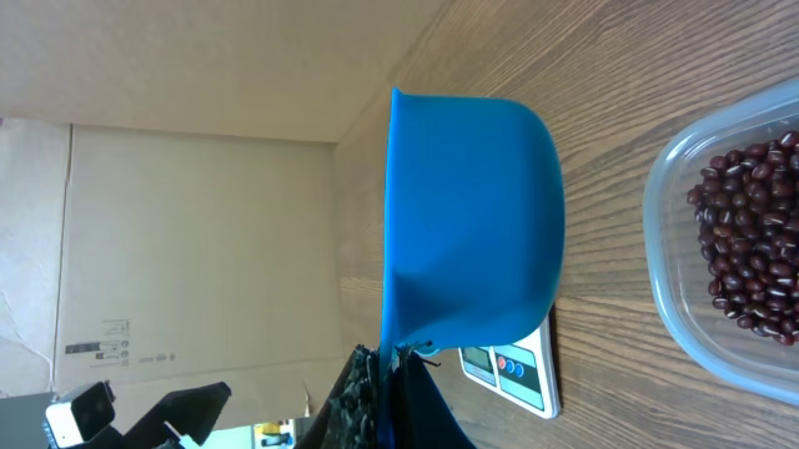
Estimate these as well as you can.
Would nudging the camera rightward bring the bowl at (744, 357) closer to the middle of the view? Yes
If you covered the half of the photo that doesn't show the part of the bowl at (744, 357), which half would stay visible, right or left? Right
